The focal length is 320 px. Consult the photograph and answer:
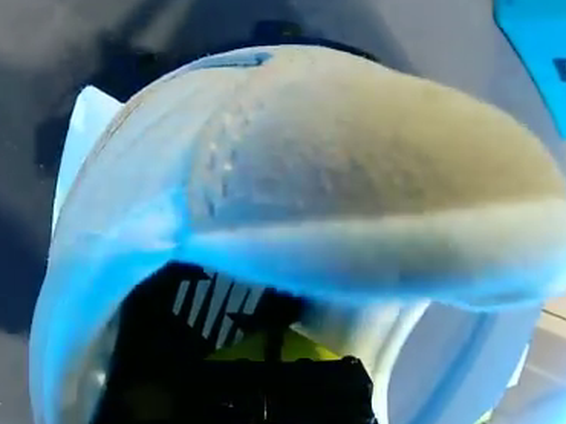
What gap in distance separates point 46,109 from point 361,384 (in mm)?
135

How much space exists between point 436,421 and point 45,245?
51.1cm

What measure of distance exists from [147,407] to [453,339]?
1.065 feet

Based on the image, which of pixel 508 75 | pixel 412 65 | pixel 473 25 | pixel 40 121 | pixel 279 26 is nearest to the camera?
pixel 40 121

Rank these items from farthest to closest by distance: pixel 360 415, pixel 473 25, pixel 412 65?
1. pixel 473 25
2. pixel 412 65
3. pixel 360 415

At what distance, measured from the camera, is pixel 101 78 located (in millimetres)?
96

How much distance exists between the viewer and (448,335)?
28.1cm

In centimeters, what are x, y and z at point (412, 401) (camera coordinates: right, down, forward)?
(14.0, 20.4, 28.3)

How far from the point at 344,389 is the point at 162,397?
4.7 centimetres

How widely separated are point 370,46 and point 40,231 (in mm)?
178

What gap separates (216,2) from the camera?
0.11 m

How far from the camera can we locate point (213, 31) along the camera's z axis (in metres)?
0.11

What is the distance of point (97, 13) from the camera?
0.09m

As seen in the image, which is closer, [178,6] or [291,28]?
[178,6]

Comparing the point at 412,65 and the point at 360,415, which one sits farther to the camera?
the point at 412,65

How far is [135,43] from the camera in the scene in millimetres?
99

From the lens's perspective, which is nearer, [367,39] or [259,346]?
[259,346]

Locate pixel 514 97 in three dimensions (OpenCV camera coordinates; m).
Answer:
(0.248, -0.121, 0.262)

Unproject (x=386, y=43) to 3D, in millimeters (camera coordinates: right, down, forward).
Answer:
(59, -95, 158)

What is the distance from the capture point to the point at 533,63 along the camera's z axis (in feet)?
0.84

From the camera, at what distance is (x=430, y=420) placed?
344mm

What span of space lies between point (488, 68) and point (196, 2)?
0.25m

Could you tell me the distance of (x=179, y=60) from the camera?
10.9cm
